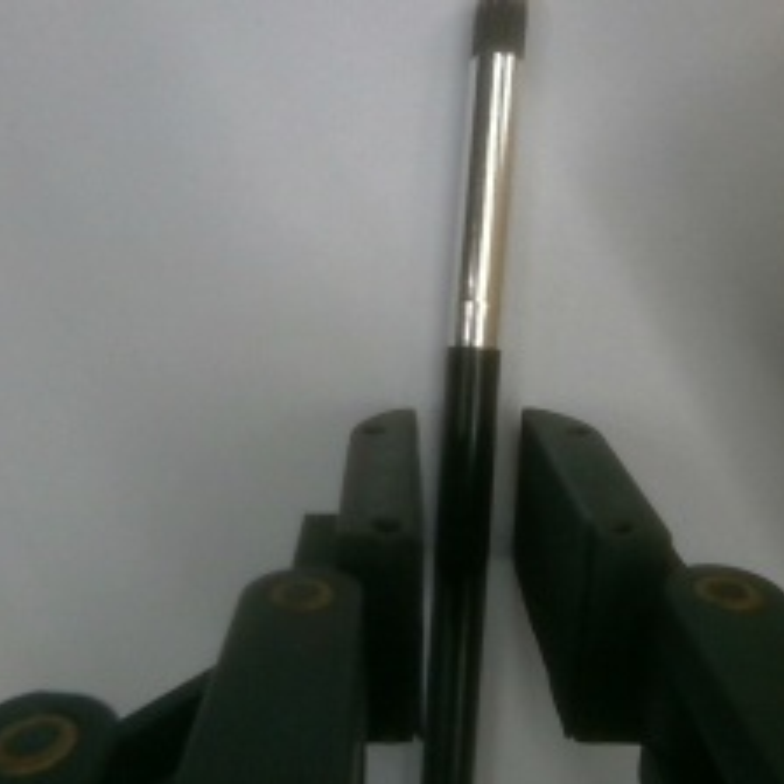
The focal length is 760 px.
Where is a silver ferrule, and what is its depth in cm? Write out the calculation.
Position in the image: (495, 96)
Edges: (475, 343), (497, 50)
Size in the image = √((497 − 475)² + (343 − 50)²) = 294 px
Actual size ≈ 4.3 cm
Depth = focal length × actual size ÷ size in the image = 760 × 4.3 ÷ 294 = 11.1 cm
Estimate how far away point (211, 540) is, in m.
0.114
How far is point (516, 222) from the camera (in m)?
0.113
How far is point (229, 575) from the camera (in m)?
0.114
